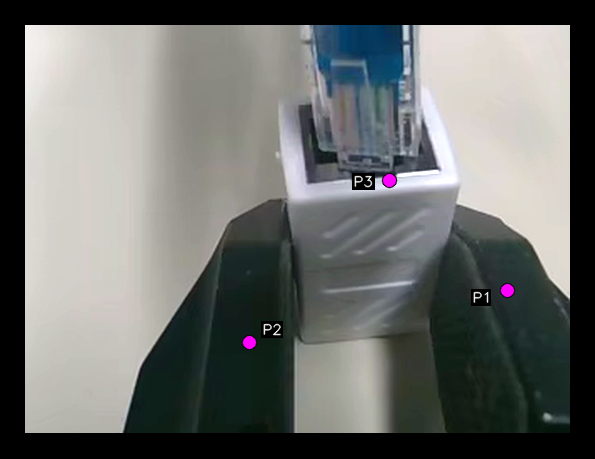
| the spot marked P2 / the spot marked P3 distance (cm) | 2.4 |
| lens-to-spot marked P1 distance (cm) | 7.1 |
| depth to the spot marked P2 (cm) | 6.8 |
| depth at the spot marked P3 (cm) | 7.6 |
